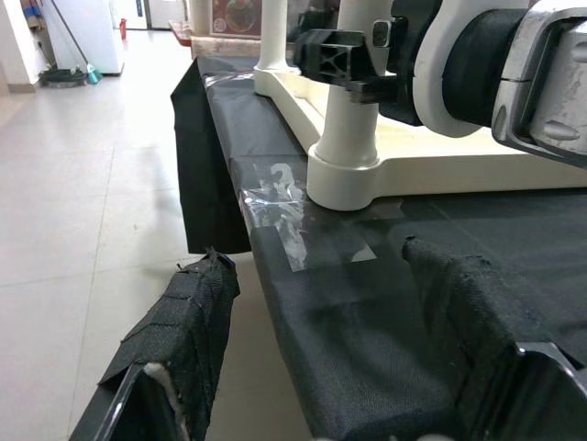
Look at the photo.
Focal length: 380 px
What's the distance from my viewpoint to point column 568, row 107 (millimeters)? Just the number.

115

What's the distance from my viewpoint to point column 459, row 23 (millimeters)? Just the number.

143

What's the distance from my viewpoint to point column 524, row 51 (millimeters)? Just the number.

121

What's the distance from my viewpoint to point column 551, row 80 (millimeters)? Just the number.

119

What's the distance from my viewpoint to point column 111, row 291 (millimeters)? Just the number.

1082

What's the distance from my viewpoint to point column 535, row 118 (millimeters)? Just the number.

127

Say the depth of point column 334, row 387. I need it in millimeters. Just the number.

146

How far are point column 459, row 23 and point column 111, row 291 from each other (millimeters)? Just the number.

1151

